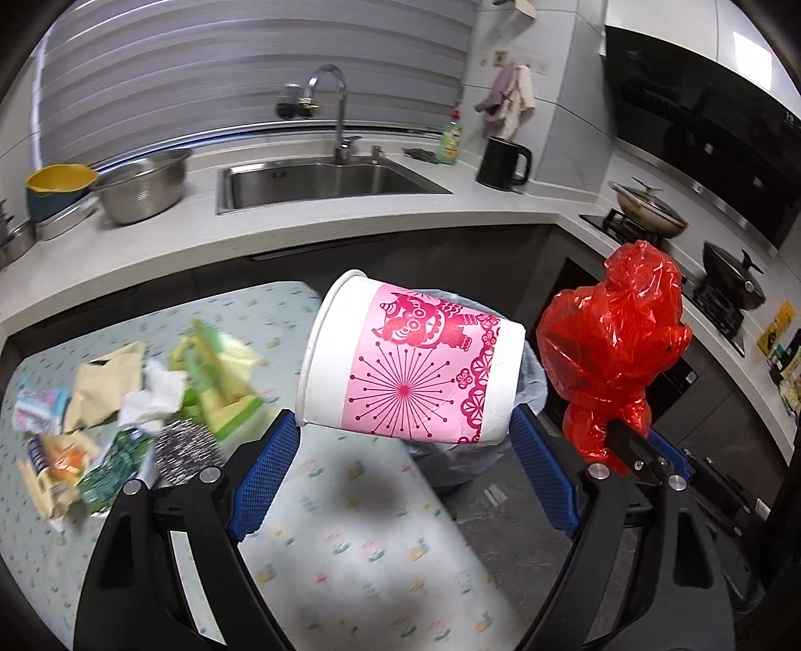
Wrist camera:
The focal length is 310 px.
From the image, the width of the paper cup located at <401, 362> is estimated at 2.3 inches.
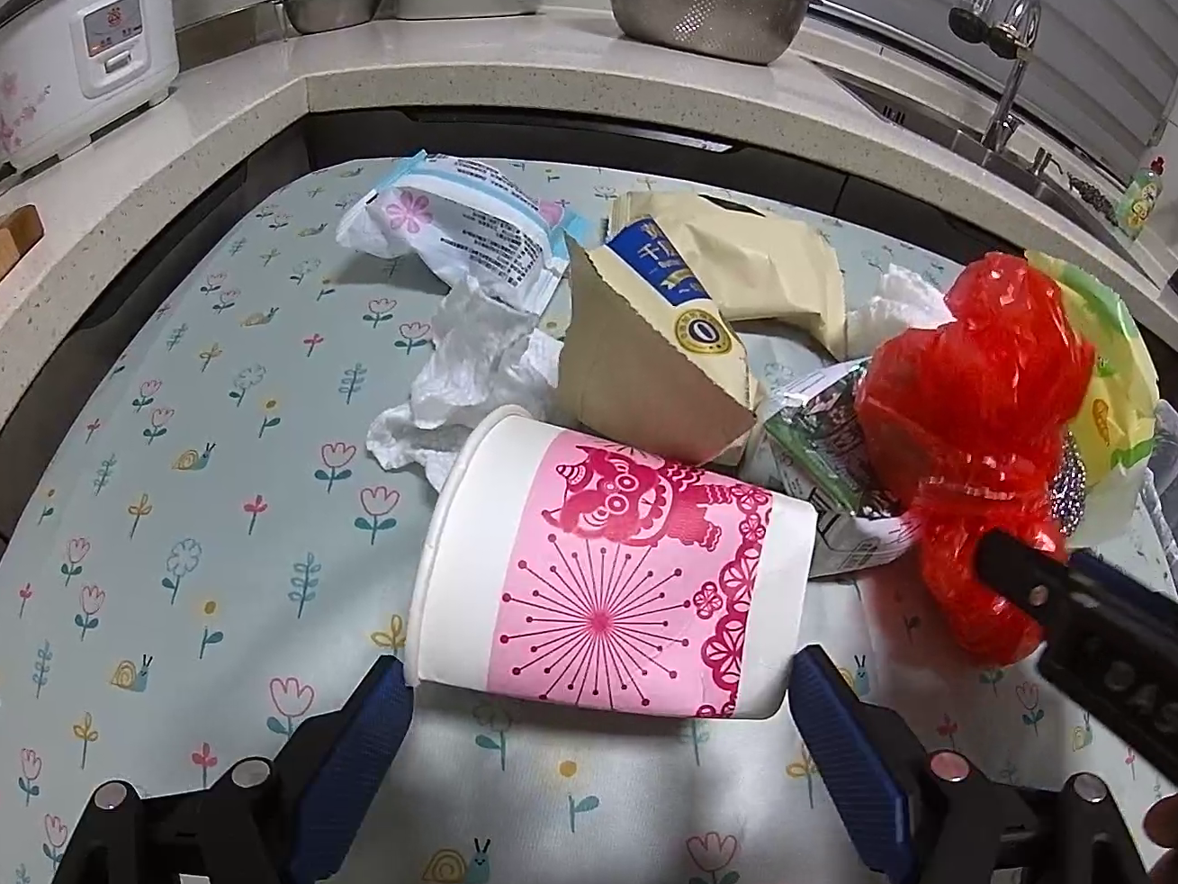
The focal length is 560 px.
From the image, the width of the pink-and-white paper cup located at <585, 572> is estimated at 2.3 inches.
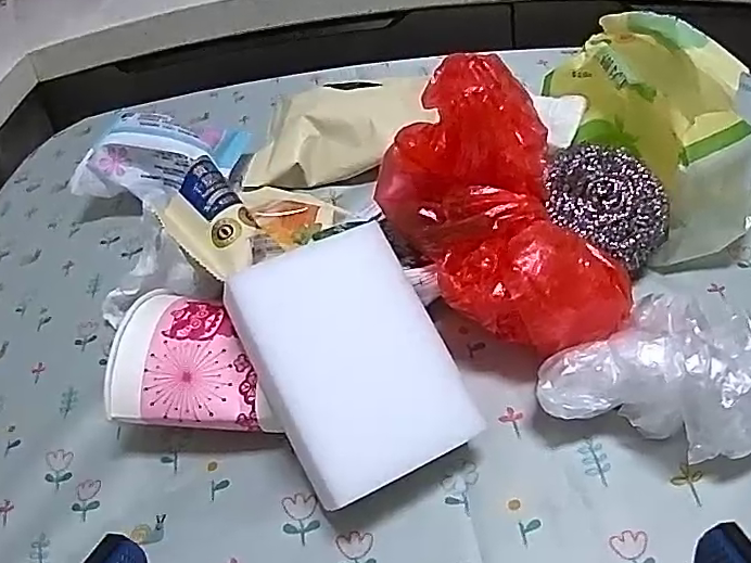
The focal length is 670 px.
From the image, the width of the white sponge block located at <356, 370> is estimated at 2.8 inches.
